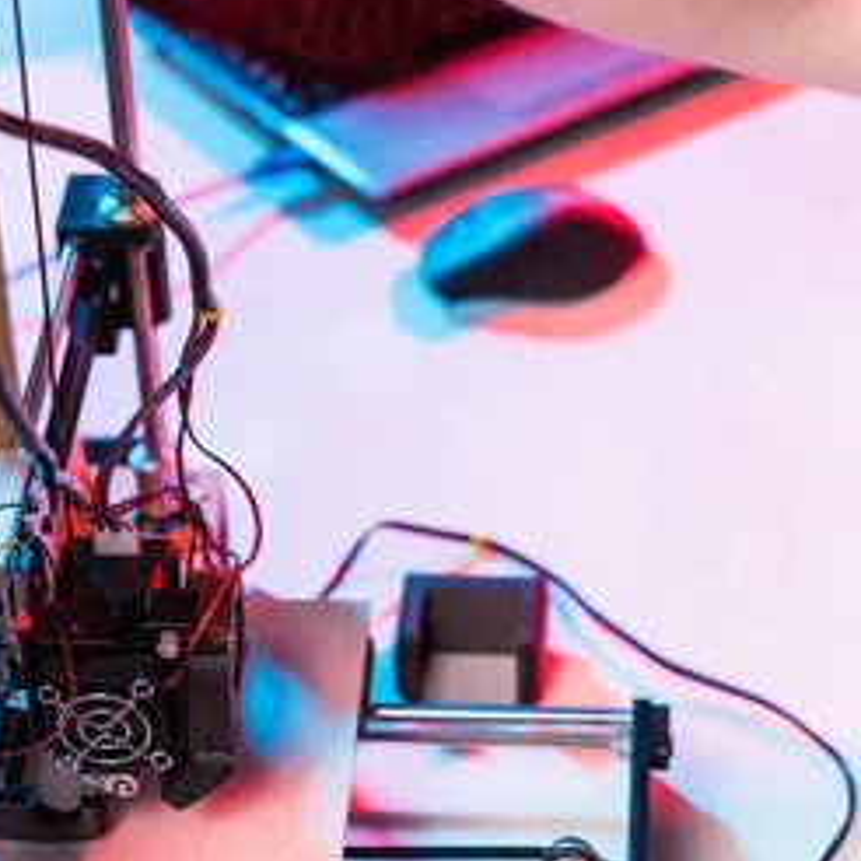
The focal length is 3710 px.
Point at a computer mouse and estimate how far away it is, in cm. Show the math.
Location: (530, 250)
Opposite edges: (421, 260), (642, 236)
Size in pixels = √((642 − 421)² + (260 − 236)²) = 222 px
Physical size ≈ 10.0 cm
Depth = focal length × physical size ÷ size in pixels = 3710 × 10.0 ÷ 222 = 167.1 cm
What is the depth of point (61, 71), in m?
1.82
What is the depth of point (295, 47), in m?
1.78
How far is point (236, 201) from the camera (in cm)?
174.6
